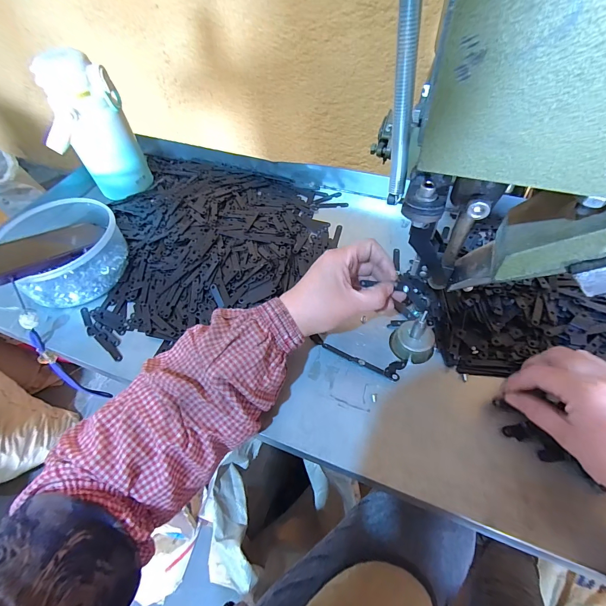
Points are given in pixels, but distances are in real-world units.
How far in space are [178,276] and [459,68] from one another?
384 mm

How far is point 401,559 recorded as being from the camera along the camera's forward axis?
0.396 meters

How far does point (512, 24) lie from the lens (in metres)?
0.119

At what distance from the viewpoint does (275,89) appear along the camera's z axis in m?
1.192

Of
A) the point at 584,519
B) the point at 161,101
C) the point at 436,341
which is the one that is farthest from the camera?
the point at 161,101

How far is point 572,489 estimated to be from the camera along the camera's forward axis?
275 millimetres

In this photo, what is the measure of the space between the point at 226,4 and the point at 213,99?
0.324 metres

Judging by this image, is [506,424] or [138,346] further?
[138,346]

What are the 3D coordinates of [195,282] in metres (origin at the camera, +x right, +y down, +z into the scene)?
(-0.140, -0.027, 0.423)

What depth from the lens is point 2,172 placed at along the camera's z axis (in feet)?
5.377

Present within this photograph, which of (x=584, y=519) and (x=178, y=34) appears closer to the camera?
(x=584, y=519)

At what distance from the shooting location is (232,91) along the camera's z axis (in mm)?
1263

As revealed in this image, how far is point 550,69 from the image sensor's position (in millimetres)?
124

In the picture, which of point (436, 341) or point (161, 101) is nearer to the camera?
point (436, 341)

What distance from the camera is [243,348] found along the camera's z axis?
11.12 inches

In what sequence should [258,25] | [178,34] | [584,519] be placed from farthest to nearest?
[178,34], [258,25], [584,519]

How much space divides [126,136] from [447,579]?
2.519 ft

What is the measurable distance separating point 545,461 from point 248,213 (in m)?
0.460

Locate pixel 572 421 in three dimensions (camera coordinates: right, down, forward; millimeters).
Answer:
(205, 90, 246)

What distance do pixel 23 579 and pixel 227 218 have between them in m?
0.423

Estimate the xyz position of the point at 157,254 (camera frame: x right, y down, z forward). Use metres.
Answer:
(-0.207, -0.069, 0.459)

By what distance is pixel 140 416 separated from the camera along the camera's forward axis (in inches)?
10.57

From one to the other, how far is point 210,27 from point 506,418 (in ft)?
4.682
